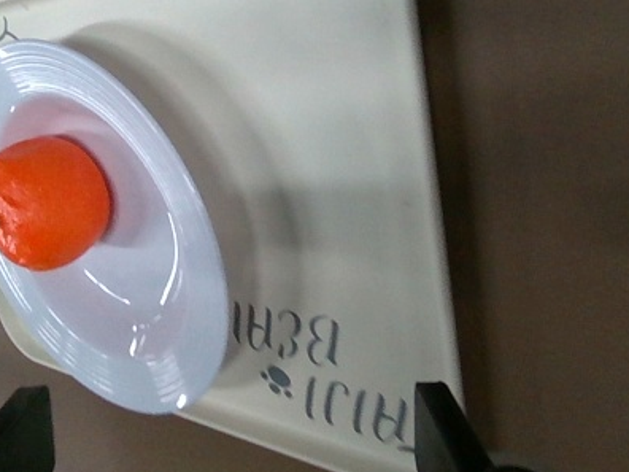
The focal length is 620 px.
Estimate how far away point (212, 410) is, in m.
0.374
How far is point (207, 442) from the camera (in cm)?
40.0
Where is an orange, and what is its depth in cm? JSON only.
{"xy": [43, 201], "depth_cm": 32.2}
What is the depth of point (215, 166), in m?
0.306
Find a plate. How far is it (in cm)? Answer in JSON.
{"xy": [132, 317], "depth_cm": 38.5}
